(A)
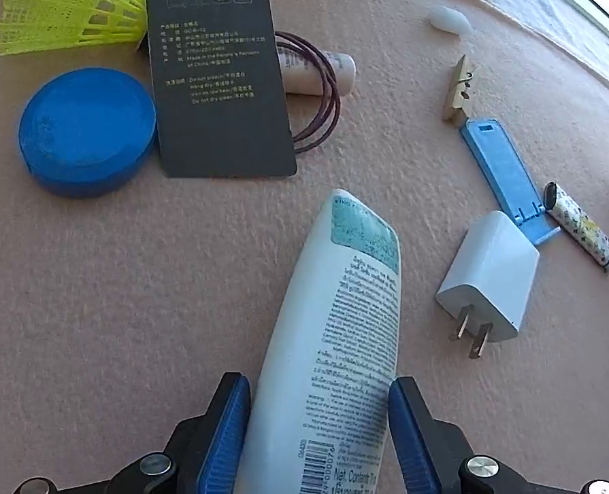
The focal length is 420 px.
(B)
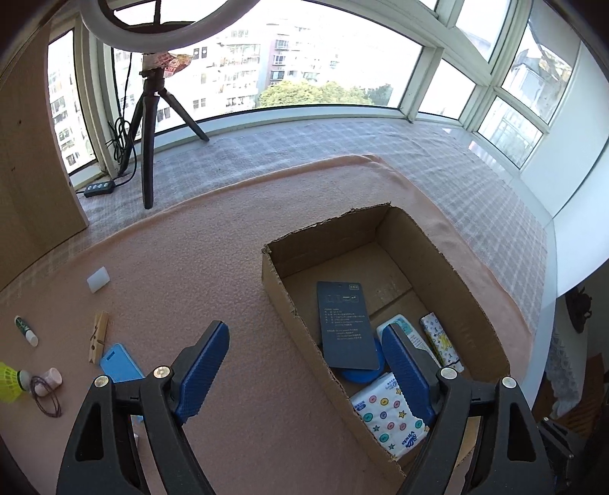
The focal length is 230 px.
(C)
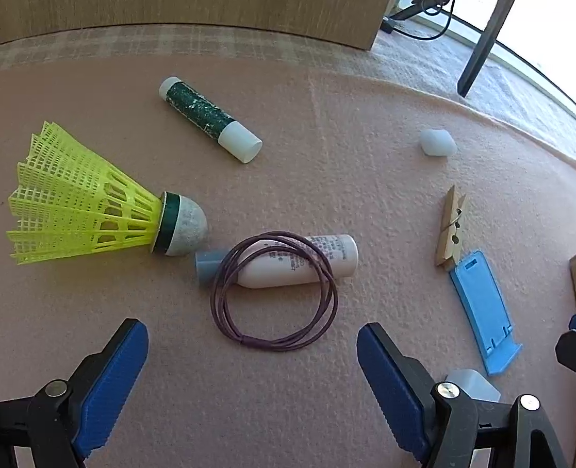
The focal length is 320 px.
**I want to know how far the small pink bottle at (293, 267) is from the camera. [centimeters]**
13.2 cm

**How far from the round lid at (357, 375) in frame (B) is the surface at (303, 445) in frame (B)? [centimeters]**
8.2 cm

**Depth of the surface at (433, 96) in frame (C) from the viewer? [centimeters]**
24.5 cm

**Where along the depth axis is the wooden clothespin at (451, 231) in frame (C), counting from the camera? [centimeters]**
17.5 cm

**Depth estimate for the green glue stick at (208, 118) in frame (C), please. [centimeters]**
15.7 cm

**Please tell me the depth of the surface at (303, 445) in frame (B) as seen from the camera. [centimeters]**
15.9 cm

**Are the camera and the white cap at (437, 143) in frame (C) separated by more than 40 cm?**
no

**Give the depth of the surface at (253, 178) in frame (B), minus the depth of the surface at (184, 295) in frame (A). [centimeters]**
19.6 cm

